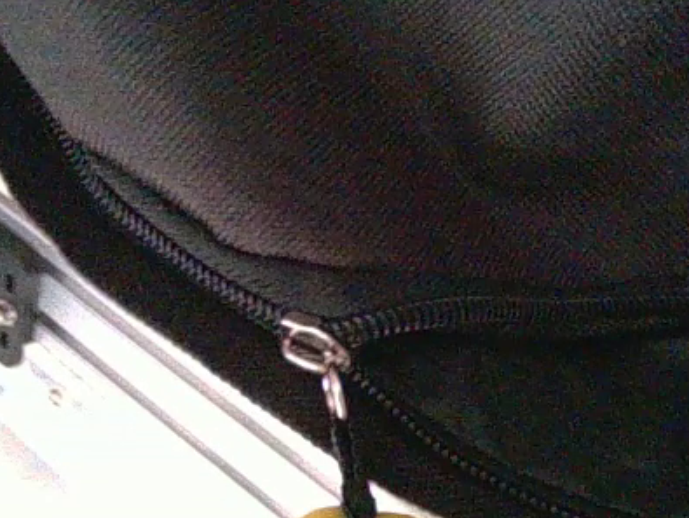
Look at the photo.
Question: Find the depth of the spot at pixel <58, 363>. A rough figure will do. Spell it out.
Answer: Thirty-four centimetres

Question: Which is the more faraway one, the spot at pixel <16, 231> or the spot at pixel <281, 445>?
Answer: The spot at pixel <16, 231>

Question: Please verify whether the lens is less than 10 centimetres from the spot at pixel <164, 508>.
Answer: No

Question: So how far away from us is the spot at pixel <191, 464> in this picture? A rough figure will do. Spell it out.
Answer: Thirty-one centimetres

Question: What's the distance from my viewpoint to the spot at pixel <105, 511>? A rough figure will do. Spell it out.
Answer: Thirty-six centimetres

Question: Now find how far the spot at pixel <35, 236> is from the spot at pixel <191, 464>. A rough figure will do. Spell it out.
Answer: Thirteen centimetres

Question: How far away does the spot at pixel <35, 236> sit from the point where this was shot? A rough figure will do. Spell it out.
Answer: Thirty-three centimetres

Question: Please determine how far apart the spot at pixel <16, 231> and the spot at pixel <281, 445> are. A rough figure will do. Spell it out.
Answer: Seventeen centimetres

